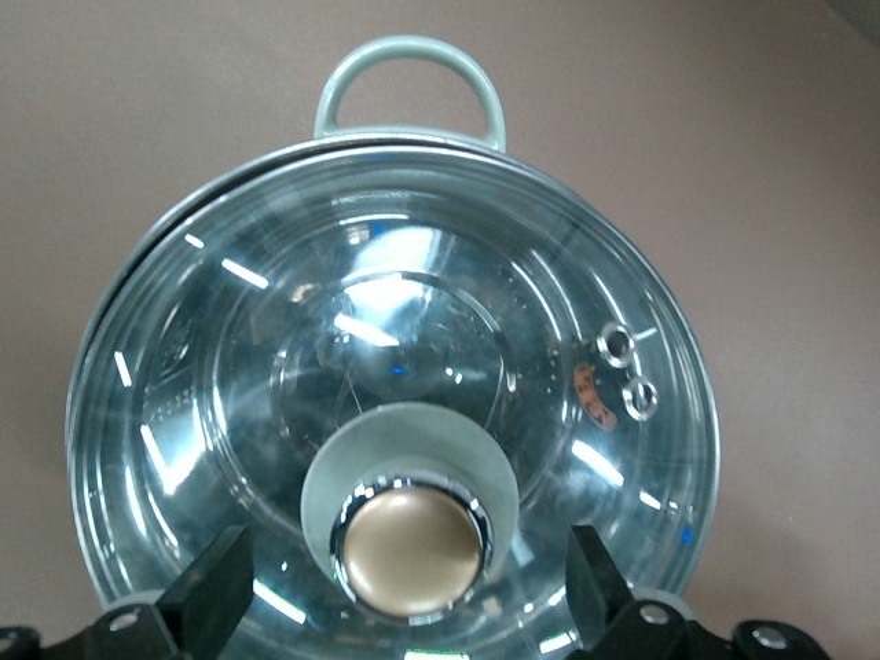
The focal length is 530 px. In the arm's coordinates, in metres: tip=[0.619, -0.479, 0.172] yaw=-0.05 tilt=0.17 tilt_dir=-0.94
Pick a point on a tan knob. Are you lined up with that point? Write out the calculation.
Tan knob: pixel (413, 552)
Spot straight below the gripper: (410, 537)
Gap right in the image ≈ 0.000 m
Gap up in the image ≈ 0.010 m, after correcting for the viewing angle (in raw pixels, the point is below the landing spot)
Image right, in the arm's axes = (cos(yaw), sin(yaw)) = (cos(-0.05), sin(-0.05)) = (0.999, -0.050)
Image up, in the arm's axes = (-sin(yaw), cos(yaw)) = (0.050, 0.999)
Move = gap right × image right + gap up × image up = 0.000 × (0.999, -0.050) + 0.010 × (0.050, 0.999) = (0.001, 0.010) m
Target = tip + move = (0.619, -0.479) + (0.001, 0.010) = (0.620, -0.469) m
Distance to move = √(0.001² + 0.010²) = 0.010 m
Lined up (within 0.02 m)? 0.010 < 0.02, so yes
